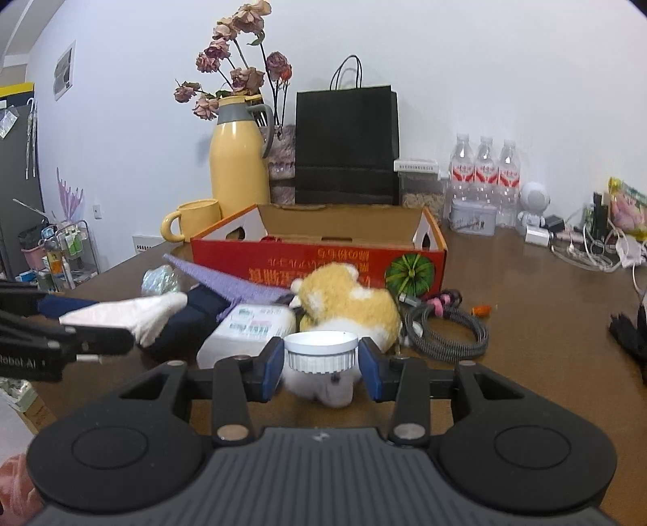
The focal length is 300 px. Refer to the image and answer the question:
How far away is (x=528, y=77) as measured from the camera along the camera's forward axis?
0.490m

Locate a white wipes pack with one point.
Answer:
(251,326)

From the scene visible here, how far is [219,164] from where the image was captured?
1.885 feet

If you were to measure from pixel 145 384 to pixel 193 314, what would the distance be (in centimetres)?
20.4

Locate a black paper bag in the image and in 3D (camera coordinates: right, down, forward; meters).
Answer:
[346, 148], at (0.051, -0.276, 0.628)

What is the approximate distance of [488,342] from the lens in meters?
0.276

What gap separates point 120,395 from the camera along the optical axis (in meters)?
0.062

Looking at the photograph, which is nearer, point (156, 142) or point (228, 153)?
point (228, 153)

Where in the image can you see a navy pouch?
[190, 320]

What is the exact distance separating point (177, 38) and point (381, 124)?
83.3 centimetres

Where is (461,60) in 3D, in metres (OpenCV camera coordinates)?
(0.335, -0.516, 0.542)

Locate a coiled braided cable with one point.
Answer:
(445, 326)

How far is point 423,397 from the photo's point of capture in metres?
0.070

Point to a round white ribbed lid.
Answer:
(322, 350)

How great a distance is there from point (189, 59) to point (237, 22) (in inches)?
18.33

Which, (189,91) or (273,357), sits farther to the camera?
(189,91)

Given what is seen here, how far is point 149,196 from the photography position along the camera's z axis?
1.088 metres

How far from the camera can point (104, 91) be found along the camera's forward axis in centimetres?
93.0

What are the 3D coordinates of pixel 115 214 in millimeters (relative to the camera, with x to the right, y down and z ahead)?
(-1048, -294, 1238)

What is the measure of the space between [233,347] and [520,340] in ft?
0.948

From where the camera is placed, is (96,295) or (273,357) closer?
(273,357)

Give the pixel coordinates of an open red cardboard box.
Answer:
(319,261)

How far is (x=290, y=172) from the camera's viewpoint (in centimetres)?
73.2
